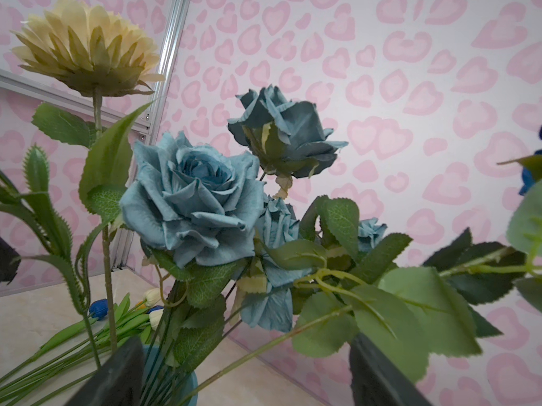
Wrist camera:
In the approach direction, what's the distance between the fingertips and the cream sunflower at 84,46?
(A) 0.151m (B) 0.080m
A
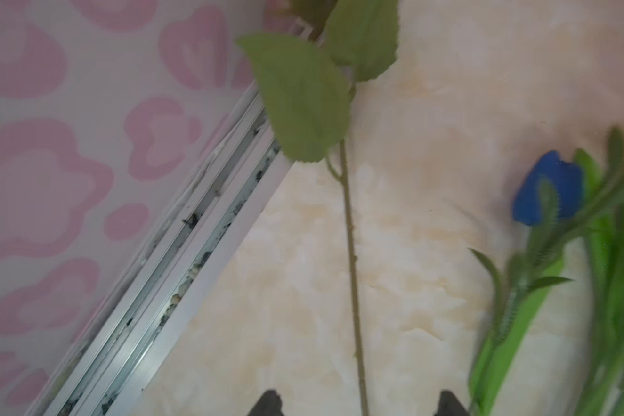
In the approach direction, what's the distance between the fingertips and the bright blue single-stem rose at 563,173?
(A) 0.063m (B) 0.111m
B
